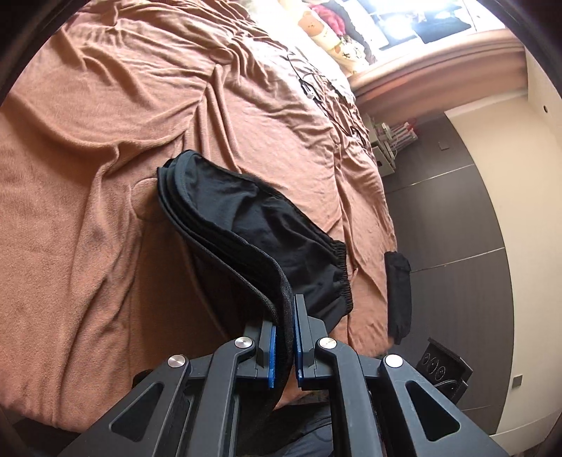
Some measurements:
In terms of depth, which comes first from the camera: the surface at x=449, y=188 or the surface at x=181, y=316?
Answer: the surface at x=181, y=316
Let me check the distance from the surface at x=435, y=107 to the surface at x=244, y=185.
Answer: around 81.5 inches
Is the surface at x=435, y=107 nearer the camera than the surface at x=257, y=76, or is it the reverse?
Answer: the surface at x=257, y=76
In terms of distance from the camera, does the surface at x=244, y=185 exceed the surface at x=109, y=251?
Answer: yes
